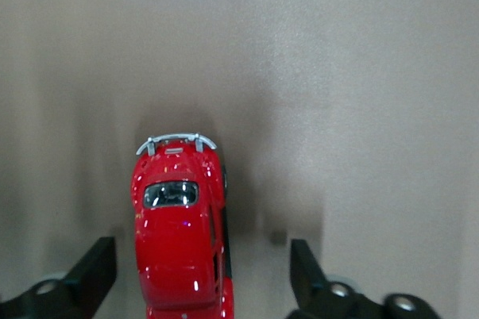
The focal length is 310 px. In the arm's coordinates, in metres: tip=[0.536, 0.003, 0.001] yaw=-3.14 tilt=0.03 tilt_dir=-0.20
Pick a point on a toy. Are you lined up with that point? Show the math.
Toy: pixel (179, 238)
Going straight down, the gripper lands at: (206, 247)
Gap right in the picture ≈ -0.008 m
Gap up in the picture ≈ 0.021 m
Picture right, in the arm's axes = (cos(yaw), sin(yaw)) = (cos(-3.14), sin(-3.14)) = (-1.000, -0.002)
Picture up, in the arm's axes = (-sin(yaw), cos(yaw)) = (0.002, -1.000)
Move = gap right × picture right + gap up × picture up = -0.008 × (-1.000, -0.002) + 0.021 × (0.002, -1.000) = (0.008, -0.021) m
New position = tip + move = (0.536, 0.003) + (0.008, -0.021) = (0.544, -0.018) m
Distance to move = √(0.008² + (-0.021)²) = 0.022 m
Lined up (within 0.02 m)? 0.022 ≥ 0.02, so no
